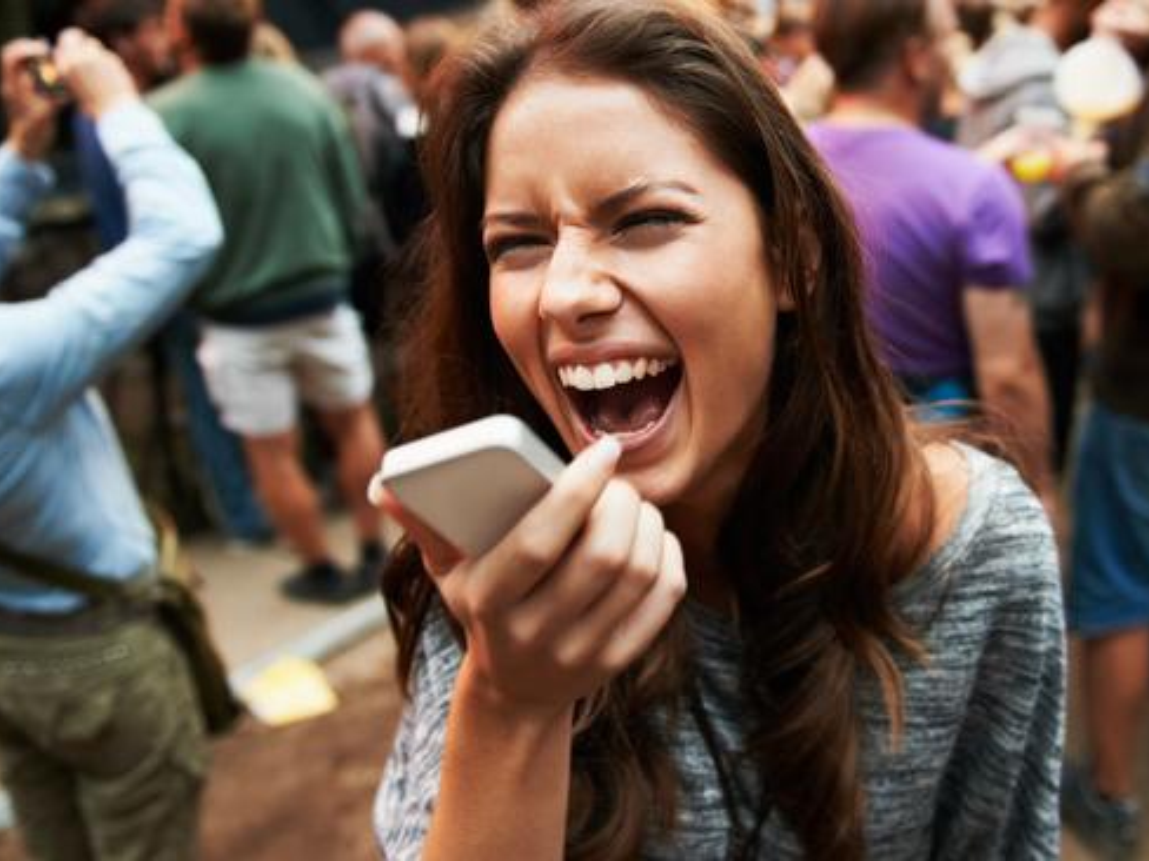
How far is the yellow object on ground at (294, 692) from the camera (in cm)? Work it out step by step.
Endpoints: (249, 712), (325, 673)
Physical size ≈ 28.3 cm
Apparent size = √((325 − 249)² + (712 − 673)²) = 85 px
Focal length ≈ 1080 px
Depth = focal length × physical size ÷ apparent size = 1080 × 28.3 ÷ 85 = 359.6 cm
